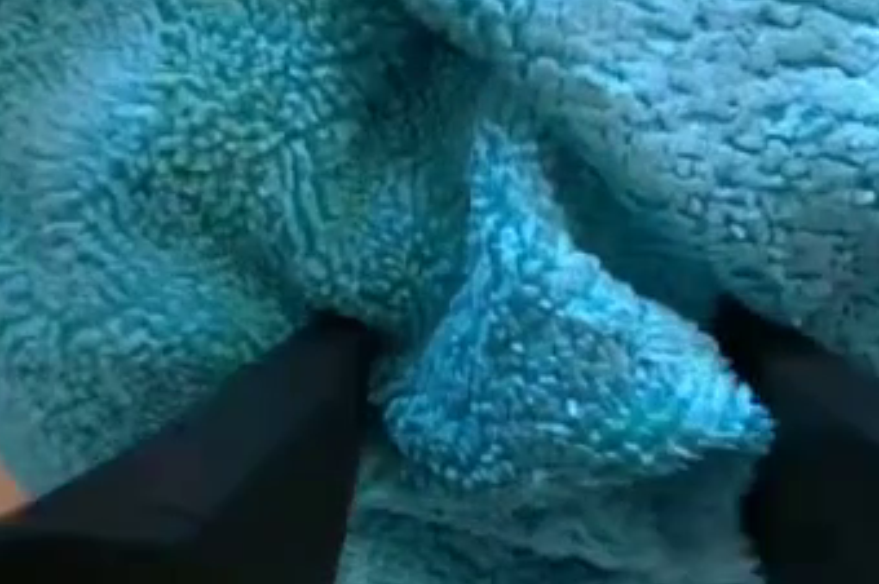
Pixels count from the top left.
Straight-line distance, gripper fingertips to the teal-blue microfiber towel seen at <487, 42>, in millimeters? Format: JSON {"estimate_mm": 41}
